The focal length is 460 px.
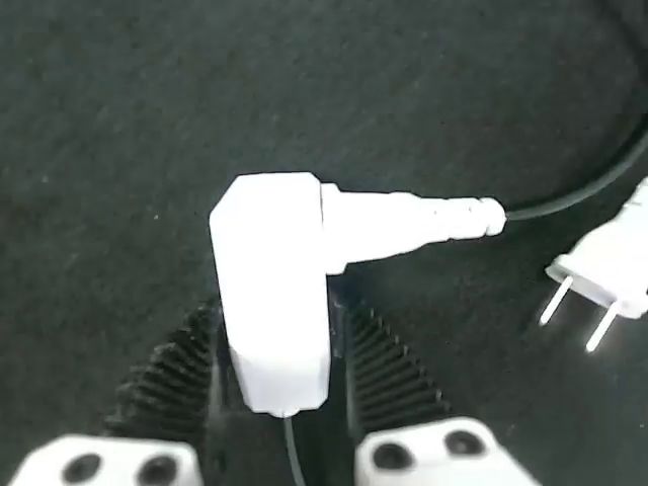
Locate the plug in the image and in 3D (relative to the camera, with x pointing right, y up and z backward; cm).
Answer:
[597, 289], at (7.0, -1.3, -11.6)

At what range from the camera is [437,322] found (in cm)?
12.1

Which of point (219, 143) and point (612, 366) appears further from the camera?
point (612, 366)

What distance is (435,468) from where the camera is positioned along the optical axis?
7.3 centimetres

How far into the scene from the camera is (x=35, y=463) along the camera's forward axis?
0.227 feet

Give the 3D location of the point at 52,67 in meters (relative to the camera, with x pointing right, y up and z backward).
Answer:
(-0.055, 0.035, -0.095)

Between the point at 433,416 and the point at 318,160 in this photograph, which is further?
the point at 318,160

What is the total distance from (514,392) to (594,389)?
0.025 metres

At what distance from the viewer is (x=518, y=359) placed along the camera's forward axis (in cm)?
12.7

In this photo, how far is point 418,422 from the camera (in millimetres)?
85

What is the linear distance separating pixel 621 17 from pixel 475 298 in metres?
0.075

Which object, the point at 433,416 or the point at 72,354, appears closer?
the point at 433,416

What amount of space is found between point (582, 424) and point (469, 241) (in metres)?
0.070

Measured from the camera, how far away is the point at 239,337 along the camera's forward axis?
0.099m

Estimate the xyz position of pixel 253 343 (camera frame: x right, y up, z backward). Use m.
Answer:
(-0.014, -0.023, -0.099)

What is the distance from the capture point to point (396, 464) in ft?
0.248

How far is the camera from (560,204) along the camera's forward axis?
0.117 m

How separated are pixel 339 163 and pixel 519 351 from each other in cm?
7.3
